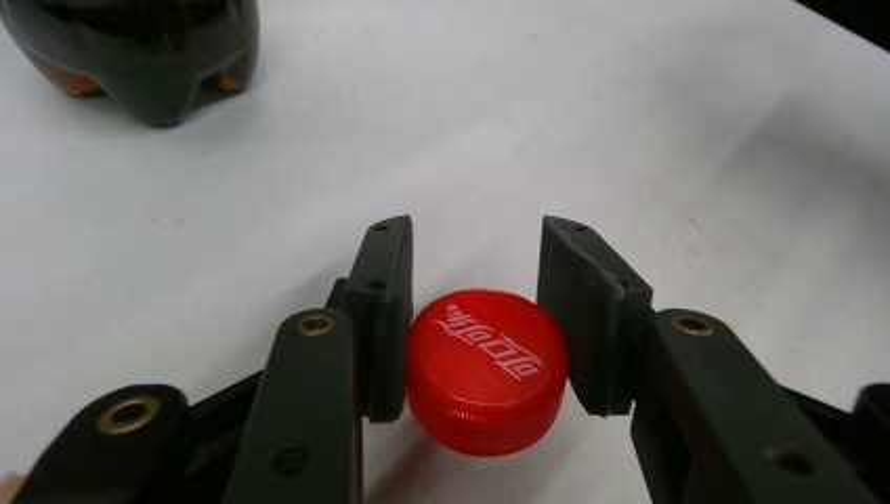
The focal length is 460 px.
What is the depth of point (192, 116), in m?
0.141
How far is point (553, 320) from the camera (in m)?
0.091
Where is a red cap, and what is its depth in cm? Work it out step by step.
Location: (485, 343)
Edges: (488, 290), (488, 454)
Apparent size = 454 − 290 = 164 px
Actual size ≈ 3.2 cm
Distance from the camera = focal length × actual size ÷ apparent size = 460 × 3.2 ÷ 164 = 9.0 cm
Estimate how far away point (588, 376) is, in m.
0.087
